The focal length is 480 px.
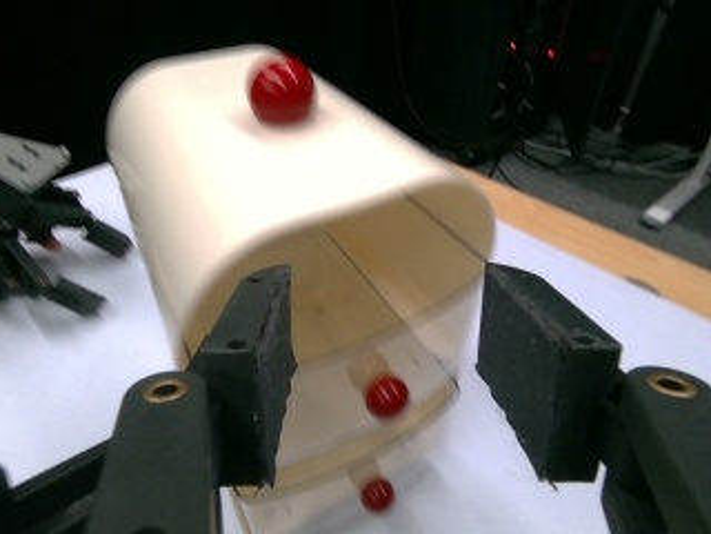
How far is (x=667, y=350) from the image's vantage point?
378mm

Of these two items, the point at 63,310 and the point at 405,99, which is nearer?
the point at 63,310

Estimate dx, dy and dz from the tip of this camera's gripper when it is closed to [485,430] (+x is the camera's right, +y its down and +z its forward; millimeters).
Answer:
(80, 103, 211)

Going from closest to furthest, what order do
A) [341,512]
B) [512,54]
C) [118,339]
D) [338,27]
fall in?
[341,512]
[118,339]
[338,27]
[512,54]

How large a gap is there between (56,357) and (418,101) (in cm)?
166.5

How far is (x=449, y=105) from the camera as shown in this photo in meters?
1.766

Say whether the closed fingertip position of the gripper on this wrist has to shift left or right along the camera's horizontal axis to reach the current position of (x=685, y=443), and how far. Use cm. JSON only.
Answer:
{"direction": "right", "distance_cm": 3.1}

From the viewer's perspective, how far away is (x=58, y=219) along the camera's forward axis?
1.341 ft

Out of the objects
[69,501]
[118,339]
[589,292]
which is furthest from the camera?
[589,292]

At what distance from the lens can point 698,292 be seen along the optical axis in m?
0.456

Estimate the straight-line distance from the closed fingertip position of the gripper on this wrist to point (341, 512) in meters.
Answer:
0.214

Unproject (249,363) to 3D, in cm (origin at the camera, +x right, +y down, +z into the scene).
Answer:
(-1.5, 1.4, 7.0)

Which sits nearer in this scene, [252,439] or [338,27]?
[252,439]

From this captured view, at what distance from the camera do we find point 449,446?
1.033 ft

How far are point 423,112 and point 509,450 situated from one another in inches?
65.98

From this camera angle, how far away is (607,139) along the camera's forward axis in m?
2.076

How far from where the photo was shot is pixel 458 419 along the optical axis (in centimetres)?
33.0

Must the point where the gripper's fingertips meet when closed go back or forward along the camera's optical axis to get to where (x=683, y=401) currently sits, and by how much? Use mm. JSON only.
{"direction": "back", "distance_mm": 50}

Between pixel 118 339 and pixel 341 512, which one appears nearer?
pixel 341 512

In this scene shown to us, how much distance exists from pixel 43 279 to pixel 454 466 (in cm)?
32.7

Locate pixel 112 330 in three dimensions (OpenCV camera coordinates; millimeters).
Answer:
(-197, 51, 385)

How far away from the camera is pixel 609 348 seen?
0.070 metres

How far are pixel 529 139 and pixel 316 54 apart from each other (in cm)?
102.0

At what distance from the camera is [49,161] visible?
356 millimetres

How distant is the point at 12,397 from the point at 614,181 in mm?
1988

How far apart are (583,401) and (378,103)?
1852 mm

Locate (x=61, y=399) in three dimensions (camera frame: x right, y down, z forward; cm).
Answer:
(-20.8, 9.4, 33.5)
